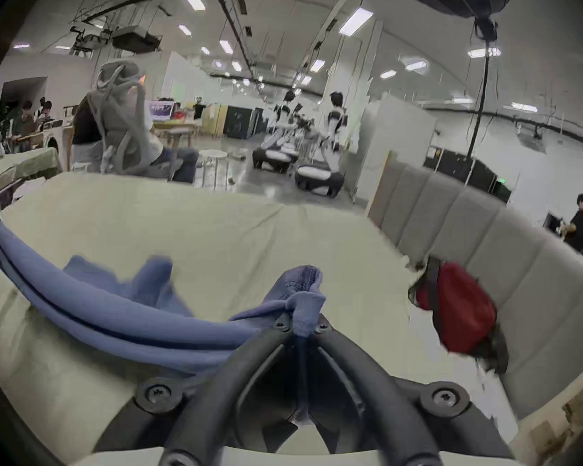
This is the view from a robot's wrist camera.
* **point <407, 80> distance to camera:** 189.9 inches
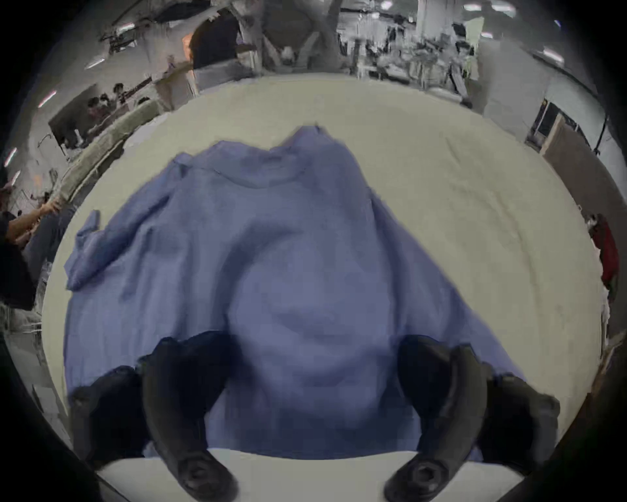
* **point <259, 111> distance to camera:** 10.7 inches
